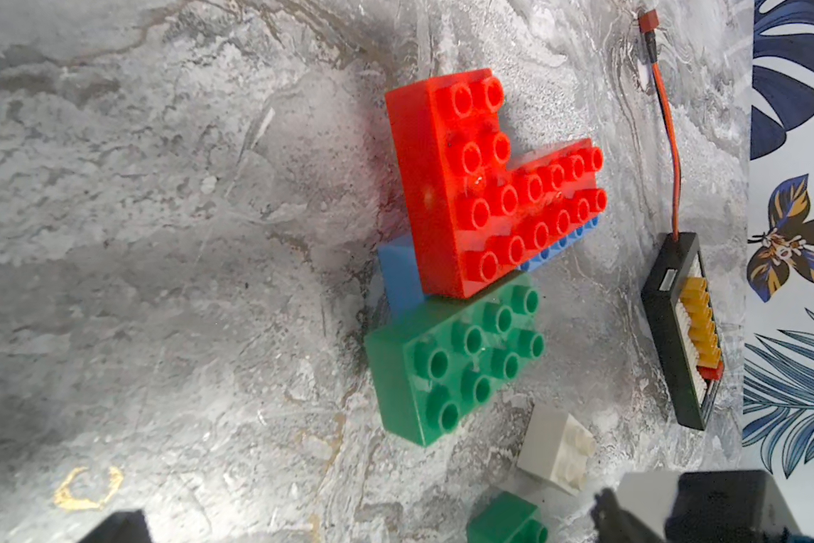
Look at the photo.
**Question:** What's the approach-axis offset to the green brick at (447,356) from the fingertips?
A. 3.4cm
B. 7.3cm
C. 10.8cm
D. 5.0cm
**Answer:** D

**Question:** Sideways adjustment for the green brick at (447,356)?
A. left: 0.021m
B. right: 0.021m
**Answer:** B

